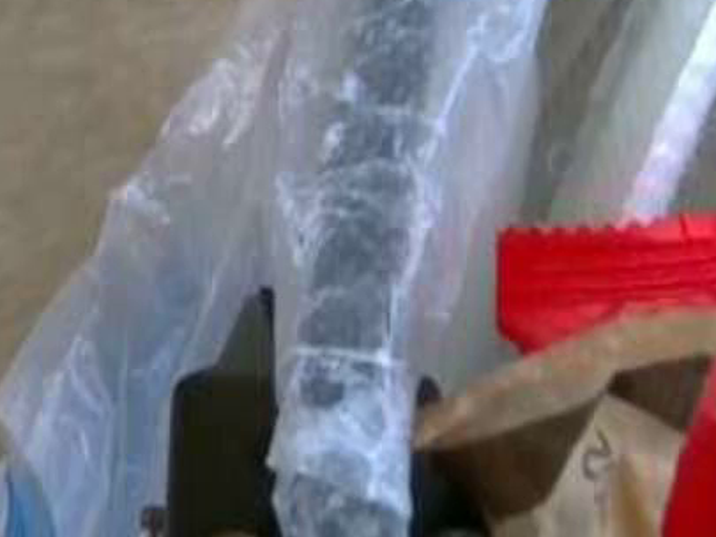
Tell me the distance between the point at x=442, y=447 and the point at x=223, y=410. Report lengths in cm. 2.9 centimeters
From where this photo was taken, how far away is the point at x=616, y=283, in cm? 12.6 centimeters
How far is the point at x=329, y=444 from me, looking through this camera, in cm? 10.2 centimeters
Work out how far the point at x=442, y=447 is from the camera's viewpoint. Report lengths in cm. 11.6 centimeters
Which is at less depth: the point at x=174, y=48 or the point at x=223, y=410? the point at x=223, y=410
depth check: the point at x=48, y=96 beyond the point at x=501, y=294? (Y/N) Y
